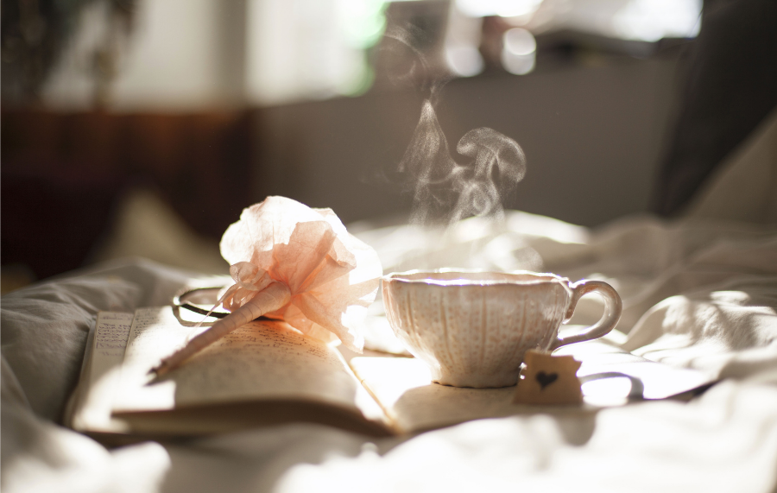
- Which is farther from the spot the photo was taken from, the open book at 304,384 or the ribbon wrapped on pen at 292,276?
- The ribbon wrapped on pen.
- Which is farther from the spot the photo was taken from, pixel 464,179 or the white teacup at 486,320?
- Pixel 464,179.
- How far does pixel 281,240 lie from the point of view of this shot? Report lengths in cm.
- Around 43 centimeters.
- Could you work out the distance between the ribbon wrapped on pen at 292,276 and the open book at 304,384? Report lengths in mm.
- Around 97 millimeters.
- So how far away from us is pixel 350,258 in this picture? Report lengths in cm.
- Around 43 centimeters.
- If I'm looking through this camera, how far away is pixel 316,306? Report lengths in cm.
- Around 43 centimeters.
